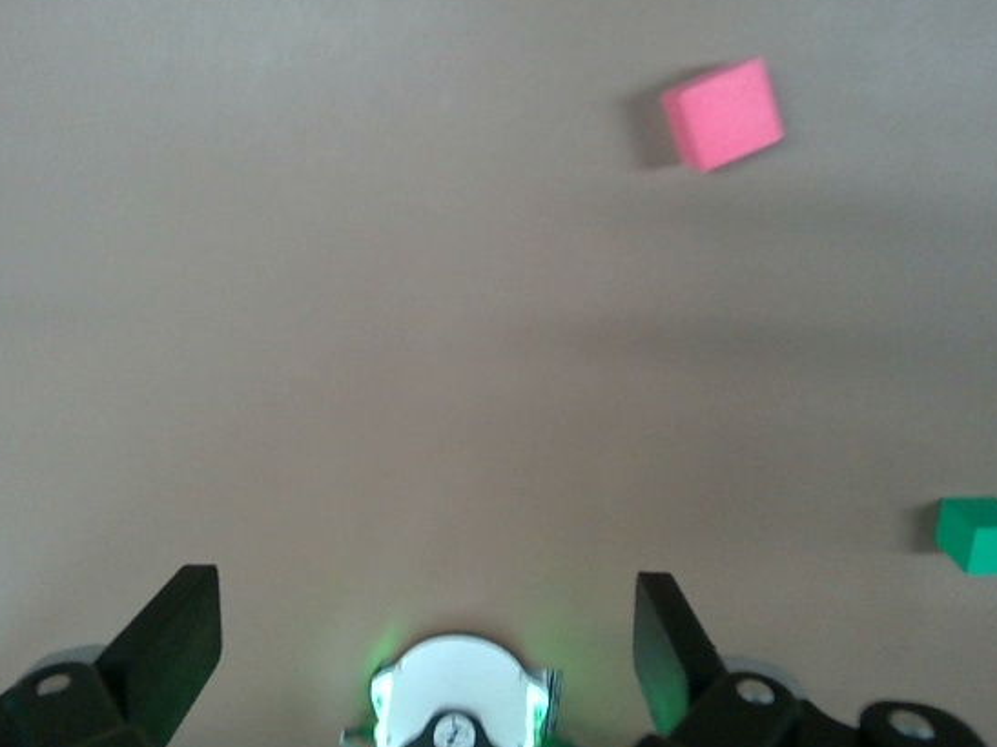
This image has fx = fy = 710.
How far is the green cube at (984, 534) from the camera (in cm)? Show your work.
Real span ~ 6.8 cm
Opposite edges: (984, 498), (984, 574)
Span in pixels = 574 - 498 = 76 px
Depth = focal length * real span / span in pixels = 710 * 6.8 / 76 = 63.5 cm
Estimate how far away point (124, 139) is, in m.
0.58
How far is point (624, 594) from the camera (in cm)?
70.7
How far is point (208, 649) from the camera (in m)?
0.15
